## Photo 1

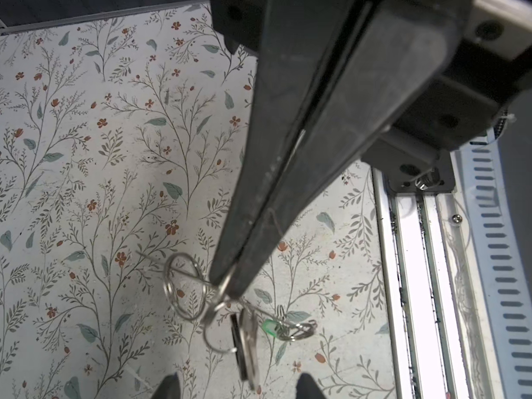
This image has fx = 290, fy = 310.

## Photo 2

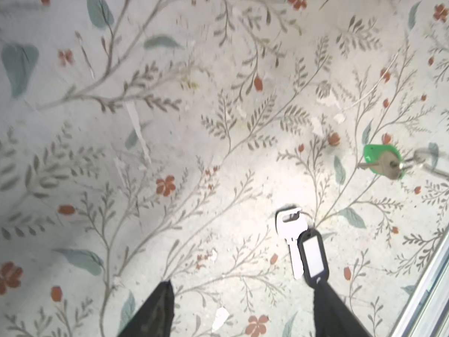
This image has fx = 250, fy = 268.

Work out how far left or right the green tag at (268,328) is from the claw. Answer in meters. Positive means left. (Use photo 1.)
-0.039
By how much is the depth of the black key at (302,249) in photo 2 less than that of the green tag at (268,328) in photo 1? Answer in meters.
0.115
